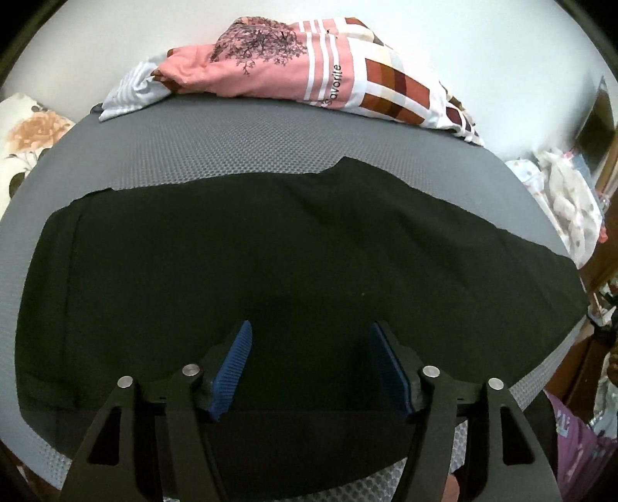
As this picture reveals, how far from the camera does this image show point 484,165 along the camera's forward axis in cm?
39.9

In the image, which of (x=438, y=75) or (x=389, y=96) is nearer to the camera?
(x=389, y=96)

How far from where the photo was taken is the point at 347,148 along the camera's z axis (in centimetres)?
26.3

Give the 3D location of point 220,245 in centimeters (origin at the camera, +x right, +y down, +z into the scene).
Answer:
(-5.3, -0.9, 13.8)

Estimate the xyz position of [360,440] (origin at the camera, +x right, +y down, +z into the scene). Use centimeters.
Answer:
(2.6, 8.8, 8.8)

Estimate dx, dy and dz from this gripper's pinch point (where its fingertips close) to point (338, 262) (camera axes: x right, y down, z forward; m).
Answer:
(0.019, -0.033, 0.018)

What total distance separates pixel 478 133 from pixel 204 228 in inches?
33.21

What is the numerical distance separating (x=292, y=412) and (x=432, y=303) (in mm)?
113

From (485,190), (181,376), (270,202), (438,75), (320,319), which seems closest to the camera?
(181,376)

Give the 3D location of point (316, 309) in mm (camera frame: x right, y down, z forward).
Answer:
(5, 27, 129)

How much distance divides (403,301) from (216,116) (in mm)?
318

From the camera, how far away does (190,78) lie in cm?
26.1

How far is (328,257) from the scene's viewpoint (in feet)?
0.49

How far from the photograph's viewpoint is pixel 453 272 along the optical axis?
16.2 cm

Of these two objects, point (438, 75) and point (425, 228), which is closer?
point (425, 228)

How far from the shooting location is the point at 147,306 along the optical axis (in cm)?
11.0

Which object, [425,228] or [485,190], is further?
[485,190]

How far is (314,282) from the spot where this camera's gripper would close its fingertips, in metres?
0.02

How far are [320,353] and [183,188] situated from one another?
0.15m

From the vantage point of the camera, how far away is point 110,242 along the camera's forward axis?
0.403 ft

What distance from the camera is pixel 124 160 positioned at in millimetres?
190

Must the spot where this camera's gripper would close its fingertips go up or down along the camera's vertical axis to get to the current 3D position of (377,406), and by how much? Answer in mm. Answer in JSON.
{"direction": "down", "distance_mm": 41}

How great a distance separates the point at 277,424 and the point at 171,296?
8.8 centimetres

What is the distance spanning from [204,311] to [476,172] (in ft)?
1.59

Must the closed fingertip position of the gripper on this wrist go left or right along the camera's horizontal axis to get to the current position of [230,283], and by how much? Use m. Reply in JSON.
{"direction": "left", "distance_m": 0.043}

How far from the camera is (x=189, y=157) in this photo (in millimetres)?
204

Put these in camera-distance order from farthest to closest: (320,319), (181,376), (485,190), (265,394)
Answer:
(485,190) → (320,319) → (265,394) → (181,376)
